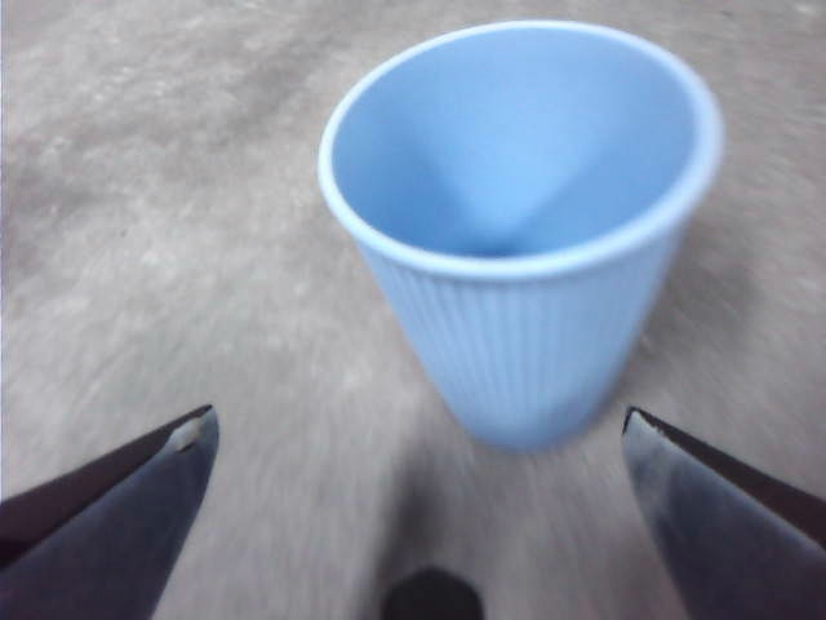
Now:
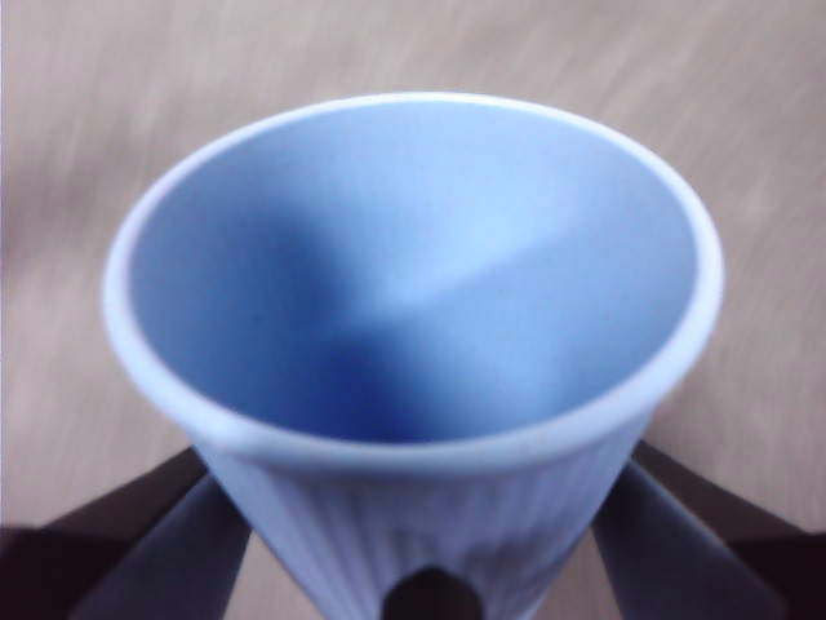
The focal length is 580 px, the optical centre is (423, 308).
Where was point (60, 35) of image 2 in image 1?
out of view
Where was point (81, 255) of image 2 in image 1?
[9, 290]
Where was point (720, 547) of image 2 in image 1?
on the gripper
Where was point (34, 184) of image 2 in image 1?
out of view
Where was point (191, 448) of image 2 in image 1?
on the gripper
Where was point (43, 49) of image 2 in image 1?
out of view
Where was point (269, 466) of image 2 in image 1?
on the gripper
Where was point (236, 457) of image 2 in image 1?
on the gripper
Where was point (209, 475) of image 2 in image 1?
on the gripper
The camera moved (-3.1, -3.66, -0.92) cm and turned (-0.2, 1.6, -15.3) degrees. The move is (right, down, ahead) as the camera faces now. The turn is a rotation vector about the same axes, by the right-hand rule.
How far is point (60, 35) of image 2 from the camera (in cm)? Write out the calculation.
Match in image 1: out of view, so can't triangulate
Estimated depth ~ 40.9 cm
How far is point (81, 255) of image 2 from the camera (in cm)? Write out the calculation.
Match in image 1: (9, 290)
Lens distortion: small
With the camera's turn undone = (9, 290) rotated by (0.2, -1.6, 15.3) degrees = (4, 175)
Disparity in y = 175 - 255 = -80 px
Pixels from centre = 175 - 308 = -133 px
Depth = (focal length * move down - pixels from centre * move ahead) / disparity = (580 * (-3.66) - (-133) * (-0.92)) / (-80) = (-2122.8 - 122.36) / (-80) = -2245.16 / (-80) = 28.1 cm
